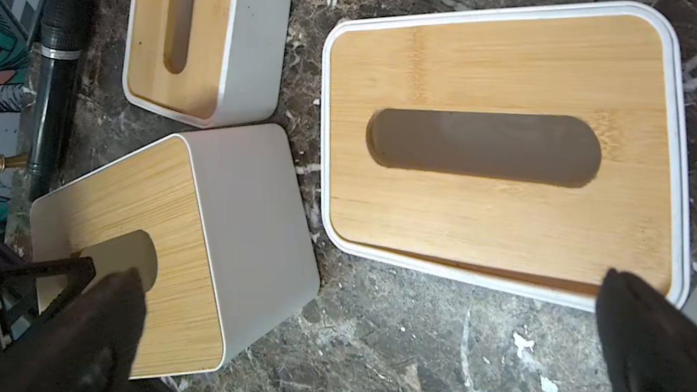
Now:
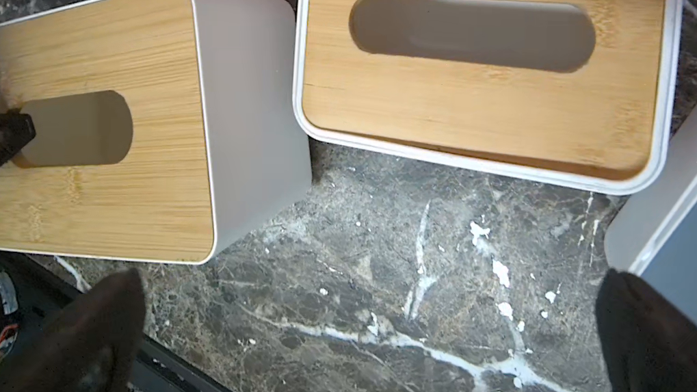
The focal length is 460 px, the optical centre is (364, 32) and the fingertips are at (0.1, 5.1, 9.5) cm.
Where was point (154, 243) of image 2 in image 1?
[182, 356]
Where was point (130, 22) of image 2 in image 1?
[150, 170]
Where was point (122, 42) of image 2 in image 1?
[145, 188]
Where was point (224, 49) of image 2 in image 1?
[222, 183]
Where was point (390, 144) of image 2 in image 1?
[414, 259]
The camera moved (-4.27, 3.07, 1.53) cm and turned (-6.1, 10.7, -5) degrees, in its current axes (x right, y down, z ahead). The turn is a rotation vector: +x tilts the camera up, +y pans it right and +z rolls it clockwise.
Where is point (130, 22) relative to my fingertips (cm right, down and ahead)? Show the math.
Match in image 1: (150, 170)
Lens distortion: small, but non-square pixels can throw off triangulation
Depth ~ 23.3 cm
Right of the camera = (x - centre x) * depth / focal length = (130 - 364) * 23.3 / 460 = -11.9 cm
Down from the camera = (y - centre y) * depth / focal length = (22 - 32) * 23.3 / 460 = -0.5 cm
From the fingertips = (right, down, depth) - fingertips = (-11.9, -0.5, 23.3) - (0.1, 5.1, 9.5) = (-12.0, -5.6, 13.8) cm
Would closing now pinch that exact spot? no
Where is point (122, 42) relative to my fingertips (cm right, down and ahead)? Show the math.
Match in image 1: (145, 188)
Lens distortion: small, but non-square pixels can throw off triangulation
Depth ~ 23.5 cm
Right of the camera = (x - centre x) * depth / focal length = (122 - 364) * 23.5 / 460 = -12.4 cm
Down from the camera = (y - centre y) * depth / focal length = (42 - 32) * 23.5 / 460 = 0.5 cm
From the fingertips = (right, down, depth) - fingertips = (-12.4, 0.5, 23.5) - (0.1, 5.1, 9.5) = (-12.5, -4.6, 14.0) cm
Would closing now pinch that exact spot? no
